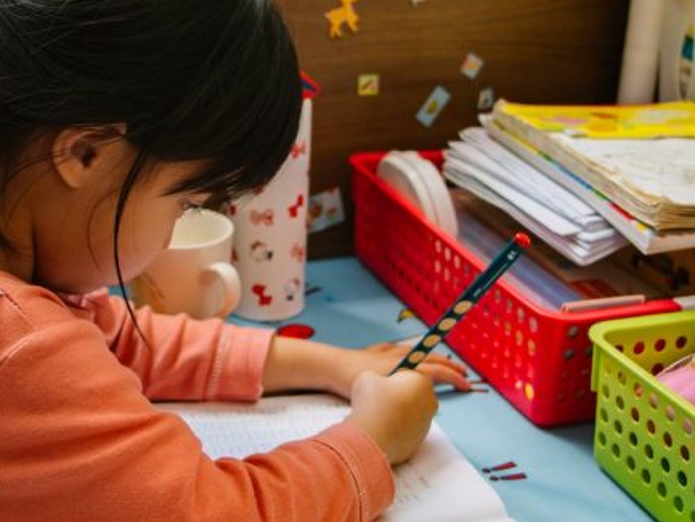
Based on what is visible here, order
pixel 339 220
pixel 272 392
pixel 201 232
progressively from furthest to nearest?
1. pixel 339 220
2. pixel 201 232
3. pixel 272 392

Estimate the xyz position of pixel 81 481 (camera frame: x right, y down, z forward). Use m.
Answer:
(-0.14, 0.12, 0.54)

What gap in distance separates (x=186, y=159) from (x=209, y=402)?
29 cm

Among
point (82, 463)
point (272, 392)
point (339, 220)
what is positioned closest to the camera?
point (82, 463)

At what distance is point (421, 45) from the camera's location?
3.78ft

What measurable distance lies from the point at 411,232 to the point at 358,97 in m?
0.19

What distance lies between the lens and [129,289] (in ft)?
3.16

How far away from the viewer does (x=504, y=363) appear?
896 millimetres

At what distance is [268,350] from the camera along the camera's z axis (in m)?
0.84

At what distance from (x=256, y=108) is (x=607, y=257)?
0.53 metres

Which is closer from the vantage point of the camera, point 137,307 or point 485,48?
point 137,307

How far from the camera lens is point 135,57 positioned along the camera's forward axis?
0.54 meters

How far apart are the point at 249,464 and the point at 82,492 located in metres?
0.13

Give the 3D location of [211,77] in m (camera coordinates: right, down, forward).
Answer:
(-0.08, -0.10, 0.57)

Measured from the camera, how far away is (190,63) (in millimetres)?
558

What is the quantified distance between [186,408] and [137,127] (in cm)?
31

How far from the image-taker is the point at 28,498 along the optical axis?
53 centimetres

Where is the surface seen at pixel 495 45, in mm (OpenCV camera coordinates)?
(169, -247, 1188)

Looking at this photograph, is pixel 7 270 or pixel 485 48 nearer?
pixel 7 270

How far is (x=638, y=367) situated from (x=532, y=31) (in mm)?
570

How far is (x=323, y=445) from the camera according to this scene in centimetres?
68

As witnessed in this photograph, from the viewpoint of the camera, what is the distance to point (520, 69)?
1213mm

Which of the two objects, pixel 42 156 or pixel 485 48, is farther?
pixel 485 48
